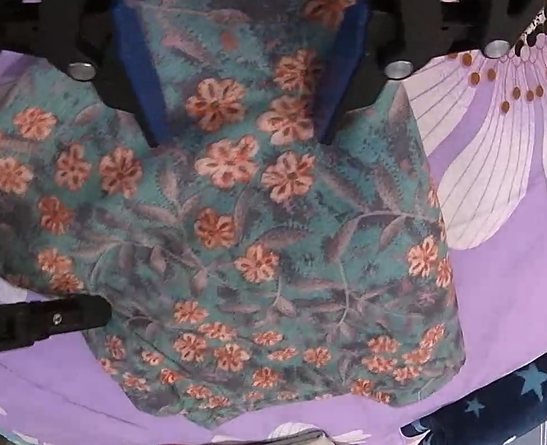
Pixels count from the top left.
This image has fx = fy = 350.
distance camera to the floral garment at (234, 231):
5.4 inches.
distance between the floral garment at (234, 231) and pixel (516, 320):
10.2 inches.
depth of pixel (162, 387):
8.5 inches.
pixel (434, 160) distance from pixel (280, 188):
3.1 inches.
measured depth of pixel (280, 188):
5.0 inches.
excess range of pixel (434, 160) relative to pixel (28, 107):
1.9 inches.
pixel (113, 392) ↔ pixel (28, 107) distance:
9.6 inches.
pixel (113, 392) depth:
9.9 inches.
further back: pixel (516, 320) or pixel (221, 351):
Pixel (516, 320).
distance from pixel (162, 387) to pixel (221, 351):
2.4 inches.
